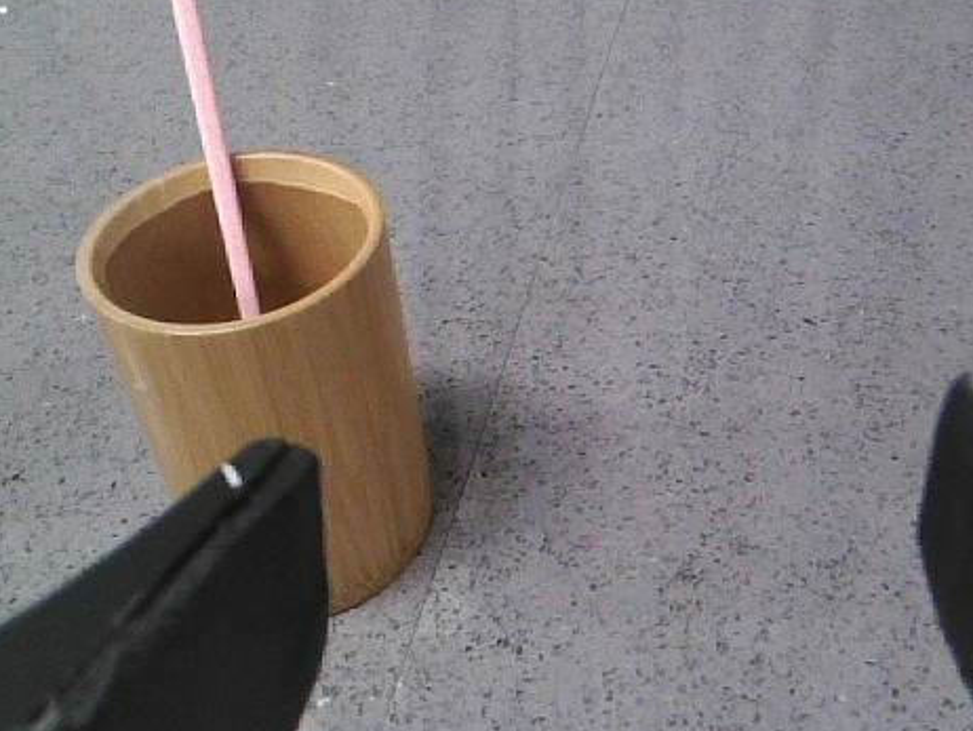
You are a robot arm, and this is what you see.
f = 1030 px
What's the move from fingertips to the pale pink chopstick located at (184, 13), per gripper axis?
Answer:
Go 122 millimetres left, 22 millimetres up and 201 millimetres forward.
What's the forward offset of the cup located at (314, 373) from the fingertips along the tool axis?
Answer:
Roughly 149 millimetres ahead of the tips.
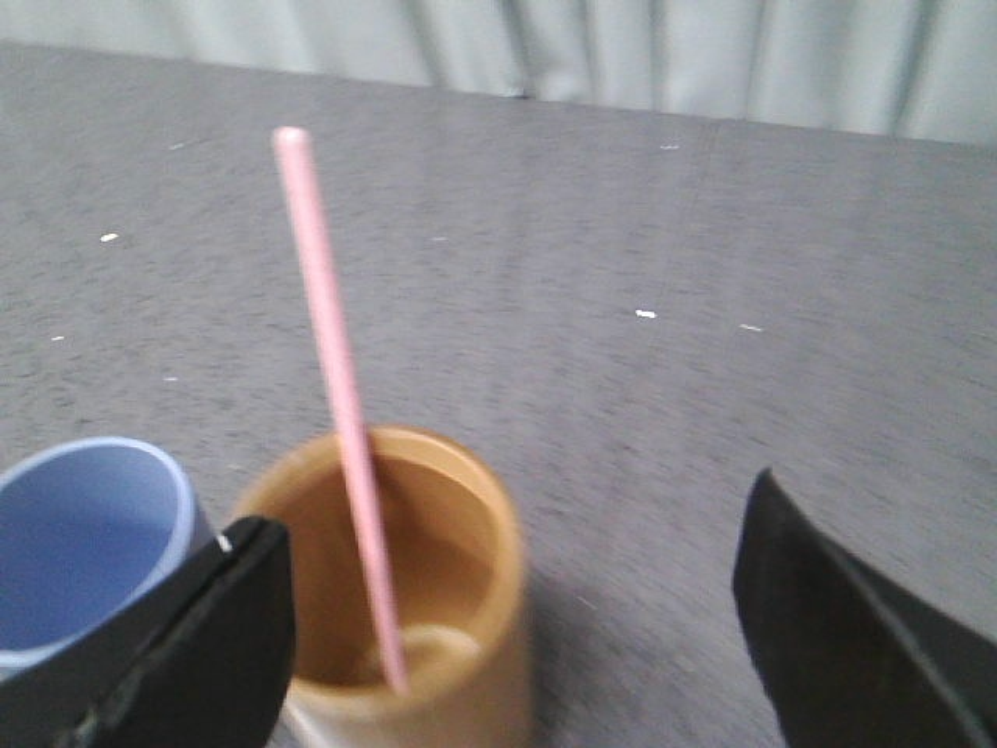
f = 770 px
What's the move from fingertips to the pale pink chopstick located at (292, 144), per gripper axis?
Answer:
Go 59 millimetres left, 51 millimetres up and 118 millimetres forward.
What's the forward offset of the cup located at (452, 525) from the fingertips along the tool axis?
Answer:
Roughly 117 millimetres ahead of the tips.
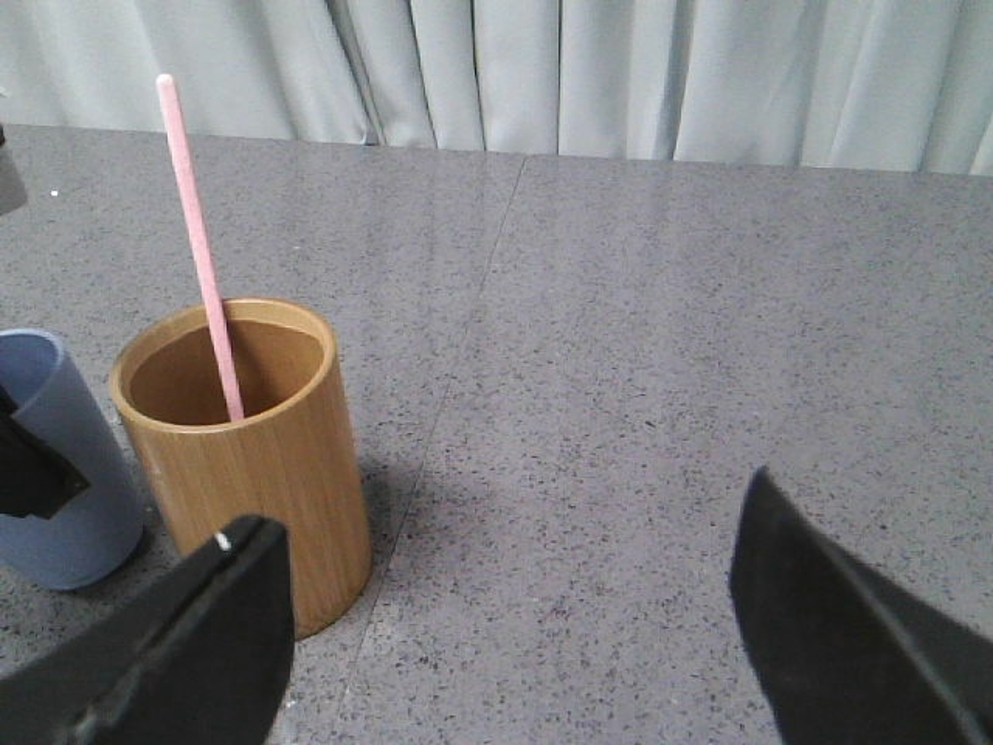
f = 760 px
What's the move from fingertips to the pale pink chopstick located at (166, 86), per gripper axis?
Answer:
Go 126 millimetres left, 64 millimetres up and 206 millimetres forward.
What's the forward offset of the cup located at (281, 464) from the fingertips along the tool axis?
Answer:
Roughly 148 millimetres ahead of the tips.
